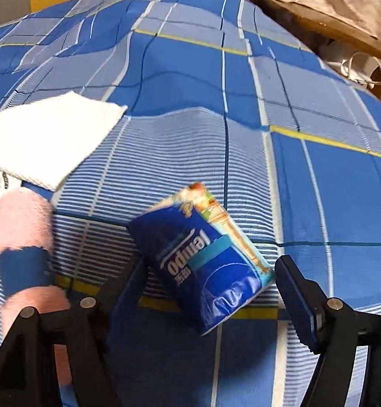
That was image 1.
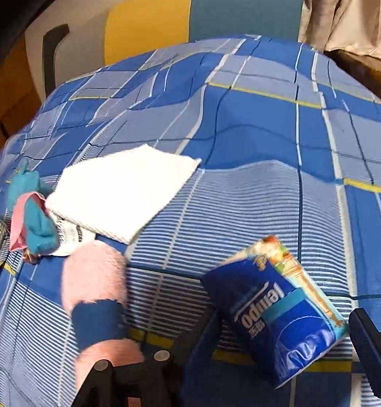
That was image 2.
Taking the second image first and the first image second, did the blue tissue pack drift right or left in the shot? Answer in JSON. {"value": "left"}
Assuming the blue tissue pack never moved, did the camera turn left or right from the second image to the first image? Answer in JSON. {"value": "right"}
